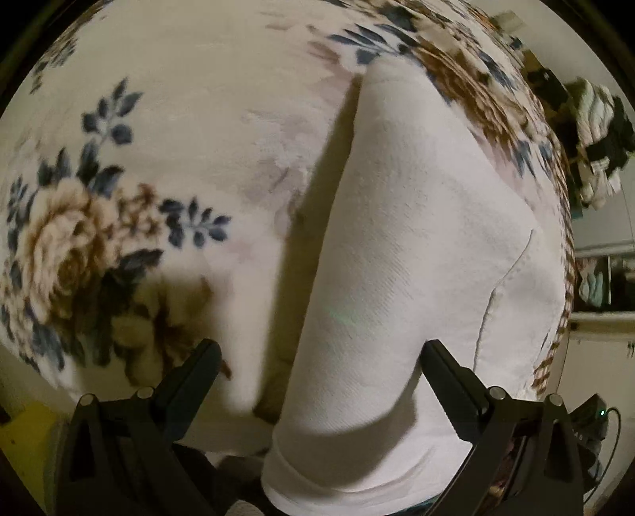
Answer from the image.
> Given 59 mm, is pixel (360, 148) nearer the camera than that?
no
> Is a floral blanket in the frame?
yes
